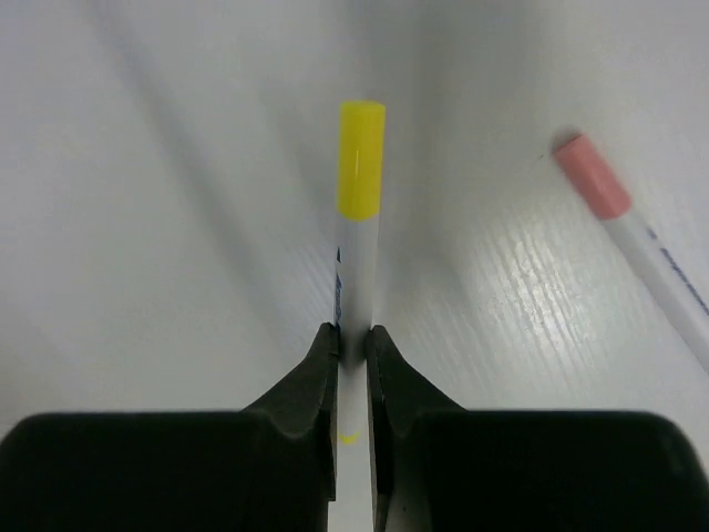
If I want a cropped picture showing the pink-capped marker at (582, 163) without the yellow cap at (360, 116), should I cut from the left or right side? left
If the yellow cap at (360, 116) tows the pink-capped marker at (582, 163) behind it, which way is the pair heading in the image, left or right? left
